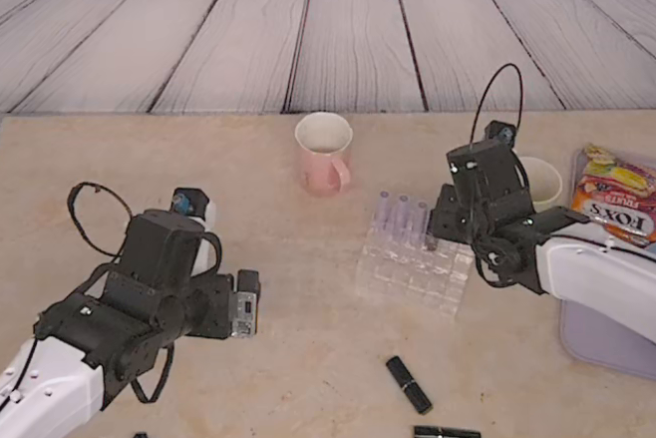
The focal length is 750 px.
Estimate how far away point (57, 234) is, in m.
1.093
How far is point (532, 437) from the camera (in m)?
0.894
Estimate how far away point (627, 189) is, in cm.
109.3
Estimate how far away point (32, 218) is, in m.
1.117
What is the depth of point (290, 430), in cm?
90.0
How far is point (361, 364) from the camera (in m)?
0.950
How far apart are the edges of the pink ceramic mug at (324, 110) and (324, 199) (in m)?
0.128
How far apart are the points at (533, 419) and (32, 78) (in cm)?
89.7
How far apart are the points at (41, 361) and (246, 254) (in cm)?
53.8
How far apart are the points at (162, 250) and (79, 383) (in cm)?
12.8
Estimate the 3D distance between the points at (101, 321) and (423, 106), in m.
0.802
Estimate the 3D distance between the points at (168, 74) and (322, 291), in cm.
44.0
